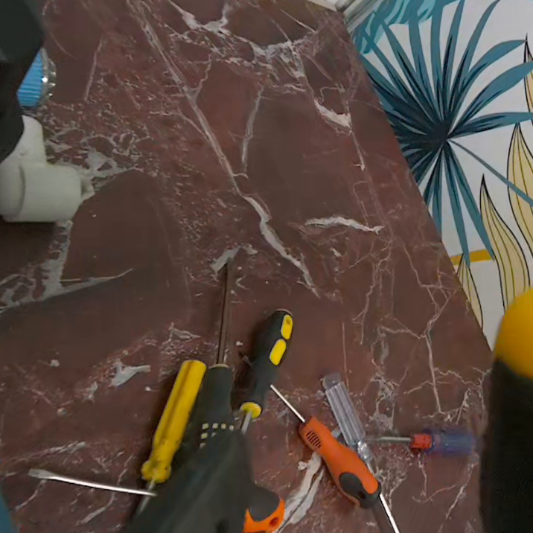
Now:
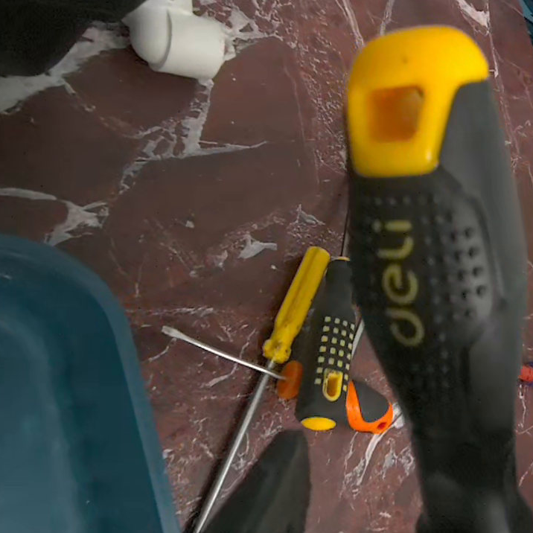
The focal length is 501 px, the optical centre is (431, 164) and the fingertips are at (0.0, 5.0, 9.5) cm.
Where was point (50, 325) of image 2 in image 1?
out of view
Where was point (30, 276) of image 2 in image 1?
out of view
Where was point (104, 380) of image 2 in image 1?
out of view
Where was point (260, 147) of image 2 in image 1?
[125, 275]
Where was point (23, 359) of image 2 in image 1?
out of view
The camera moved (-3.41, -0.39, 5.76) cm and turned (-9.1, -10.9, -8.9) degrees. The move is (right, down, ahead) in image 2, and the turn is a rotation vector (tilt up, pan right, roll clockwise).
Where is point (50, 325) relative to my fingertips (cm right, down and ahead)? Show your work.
Match in image 1: out of view, so can't triangulate
Depth ~ 21.5 cm
Right of the camera ~ -16.4 cm
Down from the camera ~ 6.5 cm
Offset = (right, down, depth) - fingertips = (-16.4, 6.5, 21.5) - (0.0, 5.0, 9.5) = (-16.4, 1.5, 12.0) cm
Would the fingertips close on that exact spot? no
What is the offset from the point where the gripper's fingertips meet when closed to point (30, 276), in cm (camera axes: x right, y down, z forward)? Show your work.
Match in image 1: out of view, so can't triangulate
Depth ~ 19.4 cm
Right of the camera ~ -15.6 cm
Down from the camera ~ 4.1 cm
Offset = (right, down, depth) - fingertips = (-15.6, 4.1, 19.4) - (0.0, 5.0, 9.5) = (-15.6, -0.9, 9.9) cm
Would the fingertips close on that exact spot? no
